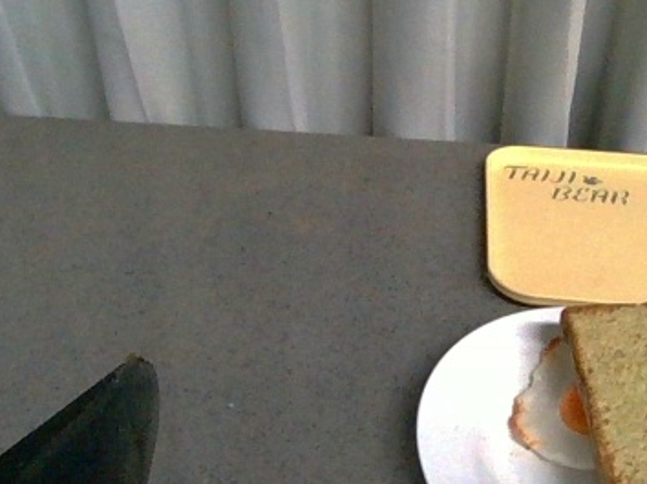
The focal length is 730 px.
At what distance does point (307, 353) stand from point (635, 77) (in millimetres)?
404

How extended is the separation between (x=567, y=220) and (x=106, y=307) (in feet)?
1.163

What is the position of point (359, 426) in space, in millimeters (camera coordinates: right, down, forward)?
(20, 102, 405)

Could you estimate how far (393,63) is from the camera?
0.667 meters

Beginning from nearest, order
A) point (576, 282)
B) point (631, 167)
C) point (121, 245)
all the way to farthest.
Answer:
point (576, 282) < point (121, 245) < point (631, 167)

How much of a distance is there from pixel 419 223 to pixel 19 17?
1.429 feet

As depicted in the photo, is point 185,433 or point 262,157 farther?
point 262,157

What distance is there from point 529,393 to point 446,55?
363 millimetres

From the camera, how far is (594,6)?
0.625 meters

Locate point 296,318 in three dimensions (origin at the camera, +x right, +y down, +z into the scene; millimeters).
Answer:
(-17, 51, 486)

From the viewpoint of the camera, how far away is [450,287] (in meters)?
0.510

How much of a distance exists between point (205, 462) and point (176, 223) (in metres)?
0.250

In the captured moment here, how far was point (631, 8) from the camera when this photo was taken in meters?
0.618

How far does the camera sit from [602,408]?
0.334 meters

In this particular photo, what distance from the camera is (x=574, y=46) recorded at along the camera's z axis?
2.029ft

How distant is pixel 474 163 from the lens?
0.669 m

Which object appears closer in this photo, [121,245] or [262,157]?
[121,245]

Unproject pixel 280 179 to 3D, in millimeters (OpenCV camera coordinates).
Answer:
(-37, -55, 653)

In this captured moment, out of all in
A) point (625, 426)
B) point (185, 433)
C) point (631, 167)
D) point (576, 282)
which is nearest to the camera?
point (625, 426)

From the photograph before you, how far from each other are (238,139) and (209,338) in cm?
30.2

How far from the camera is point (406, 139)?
2.346 feet

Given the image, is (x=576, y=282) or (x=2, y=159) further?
(x=2, y=159)

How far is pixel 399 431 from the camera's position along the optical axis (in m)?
0.400
